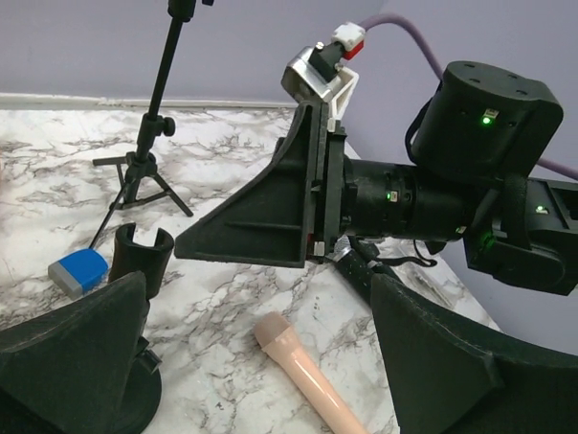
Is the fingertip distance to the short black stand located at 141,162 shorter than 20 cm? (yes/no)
No
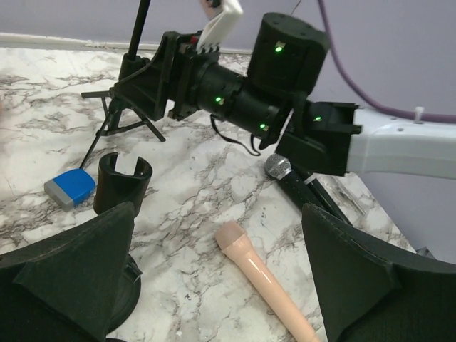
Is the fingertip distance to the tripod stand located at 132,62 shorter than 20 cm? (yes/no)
No
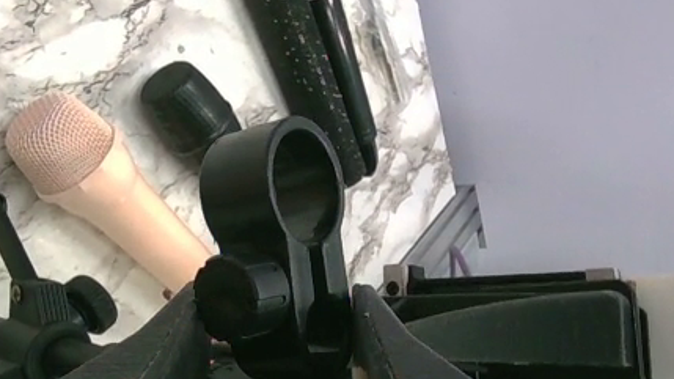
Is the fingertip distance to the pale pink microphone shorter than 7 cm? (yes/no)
No
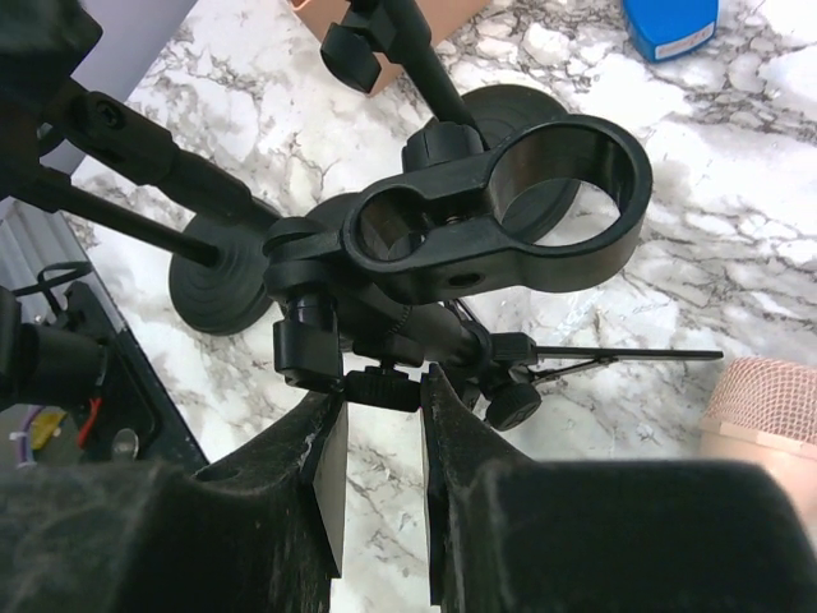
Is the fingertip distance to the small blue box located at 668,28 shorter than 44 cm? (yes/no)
Yes
